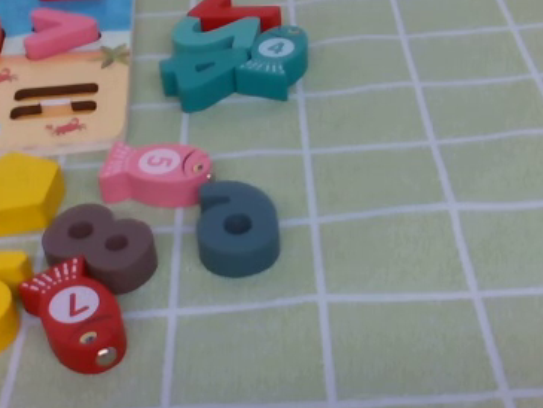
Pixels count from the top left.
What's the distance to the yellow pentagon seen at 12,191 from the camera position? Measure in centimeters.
31.3 cm
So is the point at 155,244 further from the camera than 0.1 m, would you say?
yes
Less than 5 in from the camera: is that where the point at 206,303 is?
no
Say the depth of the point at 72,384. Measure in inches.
10.4 in
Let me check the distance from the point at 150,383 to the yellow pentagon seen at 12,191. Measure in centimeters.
9.4 cm
